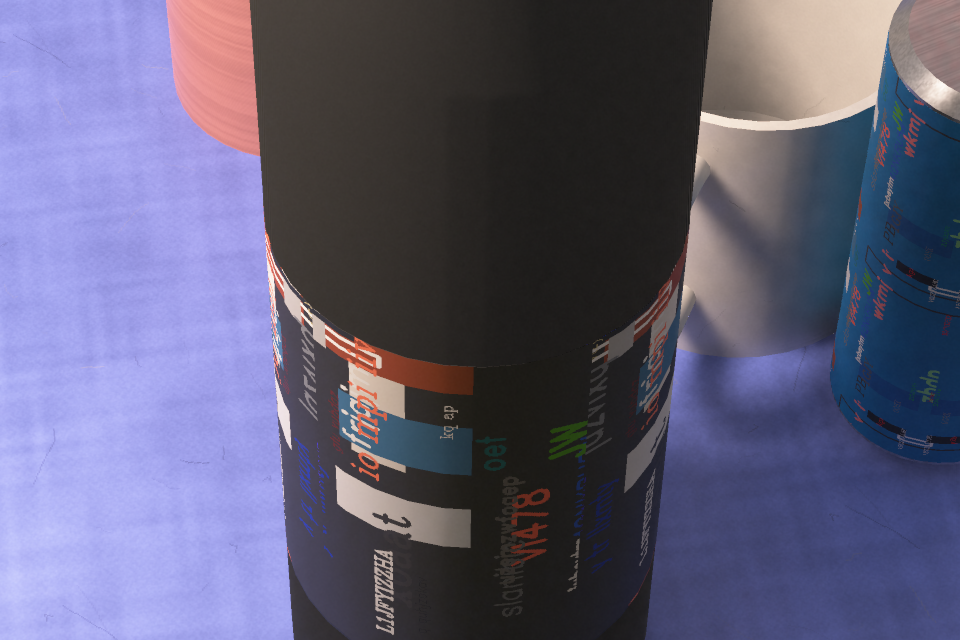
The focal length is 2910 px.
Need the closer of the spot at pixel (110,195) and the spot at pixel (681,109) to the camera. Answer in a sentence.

Between the spot at pixel (681,109) and the spot at pixel (110,195), the nearer to the camera turns out to be the spot at pixel (681,109).

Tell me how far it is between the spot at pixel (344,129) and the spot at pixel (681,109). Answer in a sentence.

From the spot at pixel (344,129) to the spot at pixel (681,109) it is 65 mm.

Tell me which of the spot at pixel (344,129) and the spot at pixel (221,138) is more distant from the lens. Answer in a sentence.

When the spot at pixel (344,129) and the spot at pixel (221,138) are compared by camera distance, the farther is the spot at pixel (221,138).

